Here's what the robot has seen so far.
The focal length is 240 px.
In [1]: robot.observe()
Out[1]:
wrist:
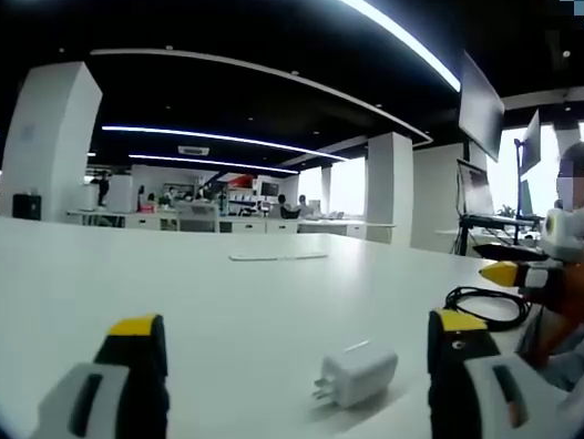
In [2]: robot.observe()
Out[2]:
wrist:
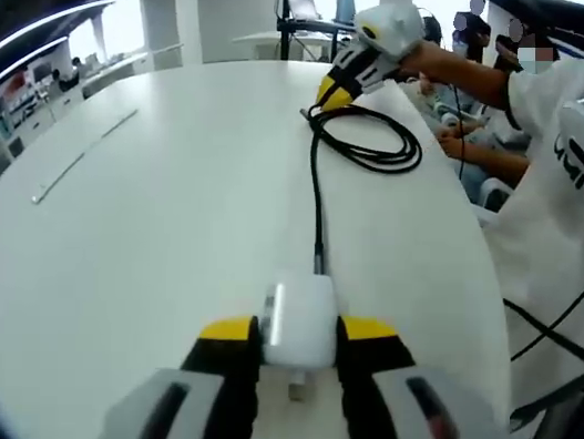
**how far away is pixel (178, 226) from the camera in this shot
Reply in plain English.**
It's about 18.1 cm away.

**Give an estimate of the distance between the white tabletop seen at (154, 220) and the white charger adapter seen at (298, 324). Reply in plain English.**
Somewhere around 16.2 cm.

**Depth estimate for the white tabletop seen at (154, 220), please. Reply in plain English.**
18.5 cm or so.

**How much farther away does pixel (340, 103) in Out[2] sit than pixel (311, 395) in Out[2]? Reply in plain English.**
Roughly 18.8 cm farther from the camera.

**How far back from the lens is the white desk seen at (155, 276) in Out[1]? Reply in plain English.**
I'd estimate 37.6 cm.

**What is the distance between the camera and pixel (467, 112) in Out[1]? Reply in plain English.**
About 62.7 cm.

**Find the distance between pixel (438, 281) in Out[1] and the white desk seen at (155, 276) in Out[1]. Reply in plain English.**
My estimate is 57.2 cm.

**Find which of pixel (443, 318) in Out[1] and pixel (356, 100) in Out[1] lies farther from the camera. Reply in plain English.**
Pixel (356, 100) in Out[1] is the farther one.

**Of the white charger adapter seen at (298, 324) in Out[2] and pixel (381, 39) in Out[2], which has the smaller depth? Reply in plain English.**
The white charger adapter seen at (298, 324) in Out[2], it seems.

